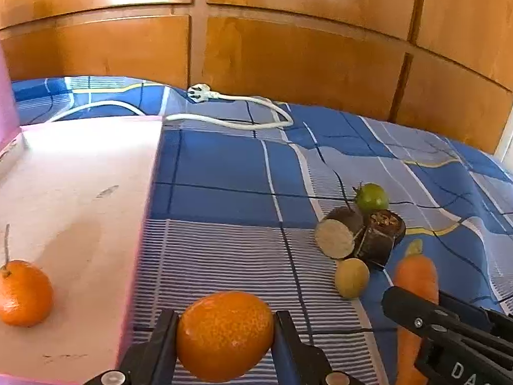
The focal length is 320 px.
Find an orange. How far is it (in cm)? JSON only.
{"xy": [224, 333], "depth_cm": 10.3}
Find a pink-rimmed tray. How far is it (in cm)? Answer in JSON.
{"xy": [70, 186], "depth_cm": 26.9}
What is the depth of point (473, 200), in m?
0.293
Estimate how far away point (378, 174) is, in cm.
34.9
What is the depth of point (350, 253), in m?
0.224
